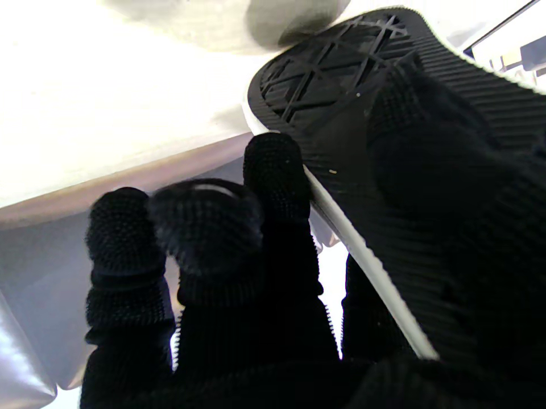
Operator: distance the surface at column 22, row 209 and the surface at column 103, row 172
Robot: About 10 centimeters.
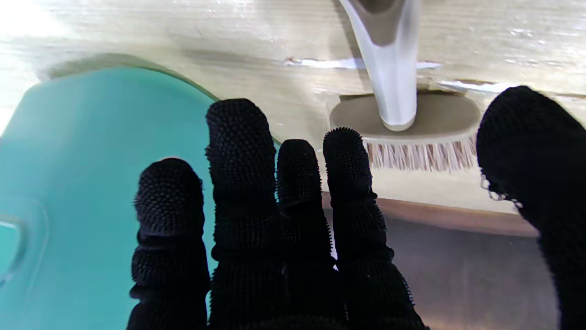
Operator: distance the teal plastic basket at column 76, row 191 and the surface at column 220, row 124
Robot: About 11 centimeters.
